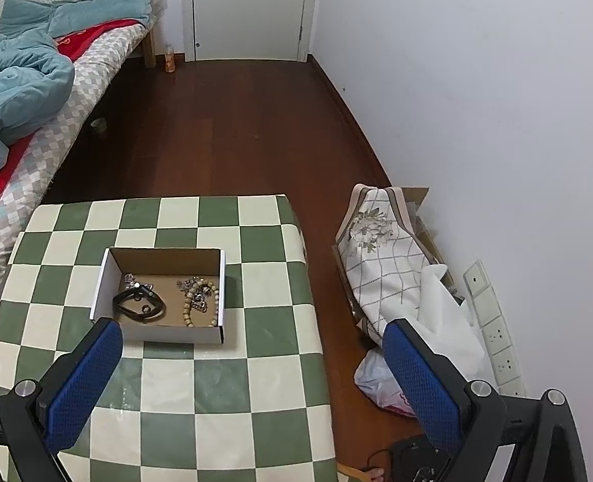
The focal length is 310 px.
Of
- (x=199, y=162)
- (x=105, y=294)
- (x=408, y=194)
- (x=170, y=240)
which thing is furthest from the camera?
(x=199, y=162)

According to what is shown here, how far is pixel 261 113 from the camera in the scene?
1.622 m

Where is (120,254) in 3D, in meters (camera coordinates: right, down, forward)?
(-0.263, 0.022, 0.417)

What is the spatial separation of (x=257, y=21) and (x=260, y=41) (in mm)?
178

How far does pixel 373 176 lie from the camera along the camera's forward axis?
4.661 feet

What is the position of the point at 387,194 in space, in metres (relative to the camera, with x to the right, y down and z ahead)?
(0.265, -0.129, 0.868)

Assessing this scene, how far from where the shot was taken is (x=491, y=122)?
68.6cm

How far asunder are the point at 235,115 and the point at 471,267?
1.361 m

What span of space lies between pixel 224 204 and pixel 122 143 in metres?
1.100

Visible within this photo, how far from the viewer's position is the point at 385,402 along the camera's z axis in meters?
0.739

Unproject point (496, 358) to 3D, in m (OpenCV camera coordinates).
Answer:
(0.551, 0.313, 0.679)

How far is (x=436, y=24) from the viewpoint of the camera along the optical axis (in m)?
0.792

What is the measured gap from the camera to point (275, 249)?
21.26 inches

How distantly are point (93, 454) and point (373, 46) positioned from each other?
1669 millimetres

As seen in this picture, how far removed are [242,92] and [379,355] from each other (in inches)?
64.65

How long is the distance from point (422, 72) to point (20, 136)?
4.214 feet

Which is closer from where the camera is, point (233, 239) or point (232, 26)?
point (233, 239)

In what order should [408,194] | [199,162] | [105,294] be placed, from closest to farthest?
1. [105,294]
2. [408,194]
3. [199,162]

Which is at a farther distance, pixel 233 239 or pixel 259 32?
pixel 259 32

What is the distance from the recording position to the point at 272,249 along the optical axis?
54.1 cm

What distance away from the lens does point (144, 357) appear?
38.8 centimetres

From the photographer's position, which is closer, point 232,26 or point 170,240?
point 170,240

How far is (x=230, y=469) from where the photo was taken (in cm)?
32.0
